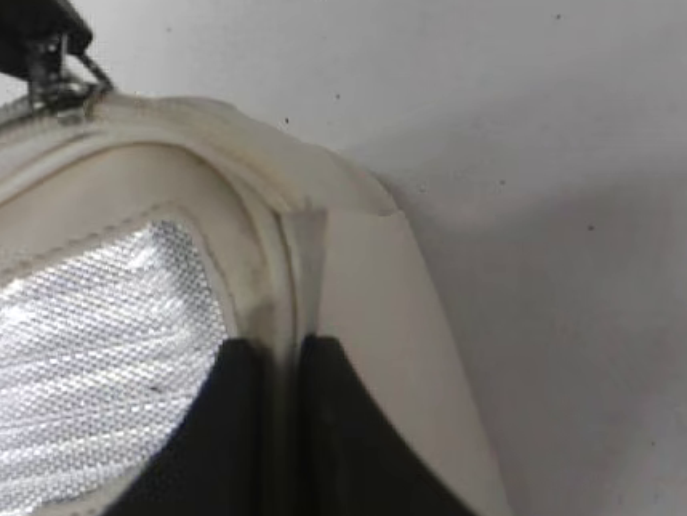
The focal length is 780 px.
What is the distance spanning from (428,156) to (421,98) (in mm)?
17

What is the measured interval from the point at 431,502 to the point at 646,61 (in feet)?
0.59

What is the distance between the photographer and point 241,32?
0.25m

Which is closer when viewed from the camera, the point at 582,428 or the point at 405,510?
the point at 405,510

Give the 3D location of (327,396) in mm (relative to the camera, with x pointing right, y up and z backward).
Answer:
(-2, -17, -99)

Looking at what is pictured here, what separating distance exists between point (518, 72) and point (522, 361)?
8.4 cm

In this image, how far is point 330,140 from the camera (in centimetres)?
24.6

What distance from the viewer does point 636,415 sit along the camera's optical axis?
0.747 ft

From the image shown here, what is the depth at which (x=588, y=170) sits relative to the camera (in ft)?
0.75

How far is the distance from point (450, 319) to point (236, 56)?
0.11 meters

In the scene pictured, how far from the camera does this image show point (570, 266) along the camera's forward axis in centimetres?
23.0

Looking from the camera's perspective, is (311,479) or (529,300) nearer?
(311,479)

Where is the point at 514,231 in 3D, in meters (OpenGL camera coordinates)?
(0.050, 0.008, -0.233)

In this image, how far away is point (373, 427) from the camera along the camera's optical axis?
9.2 centimetres

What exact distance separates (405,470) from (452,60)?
0.17 m

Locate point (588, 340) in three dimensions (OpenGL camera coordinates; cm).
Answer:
(6.9, -2.3, -23.0)

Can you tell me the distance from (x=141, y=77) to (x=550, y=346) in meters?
0.16

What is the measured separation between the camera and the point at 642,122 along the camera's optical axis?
223mm

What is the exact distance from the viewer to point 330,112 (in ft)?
0.80

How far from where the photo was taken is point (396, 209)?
236mm
